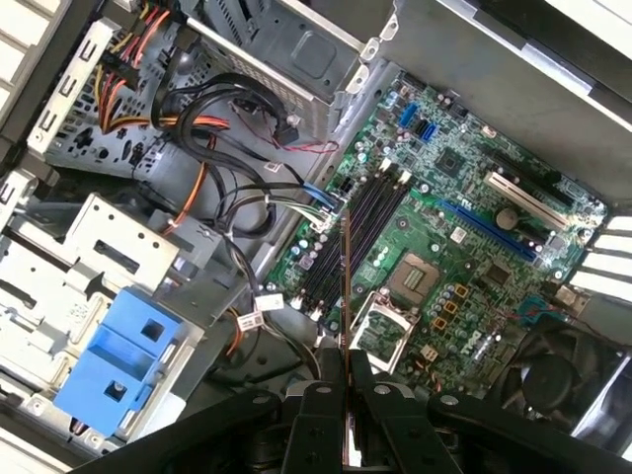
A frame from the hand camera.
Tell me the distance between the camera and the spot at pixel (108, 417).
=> 22.6 cm.
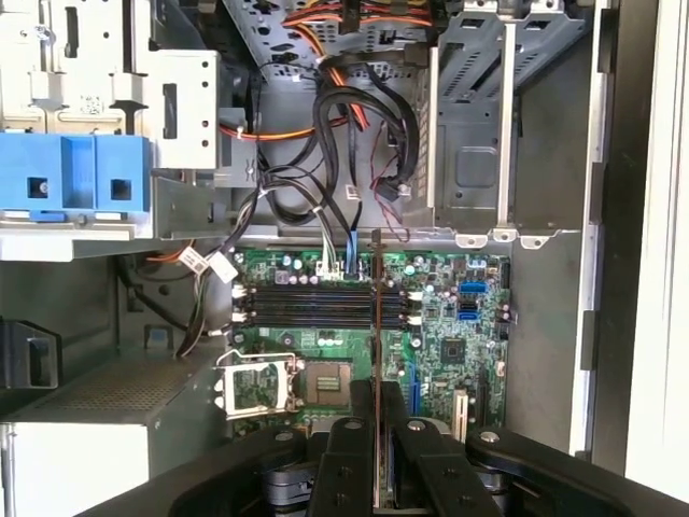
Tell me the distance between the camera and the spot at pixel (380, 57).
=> 24.0 cm.
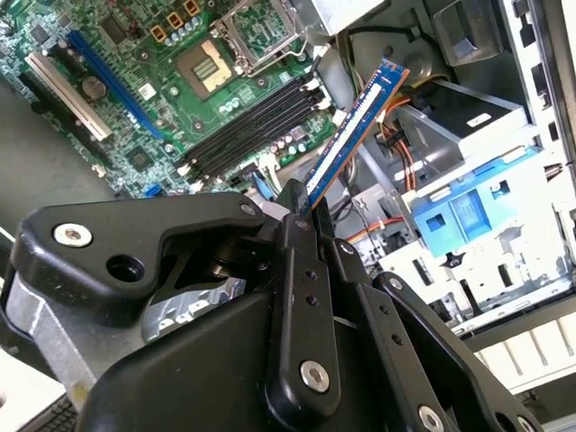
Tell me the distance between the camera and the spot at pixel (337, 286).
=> 10.8 cm.
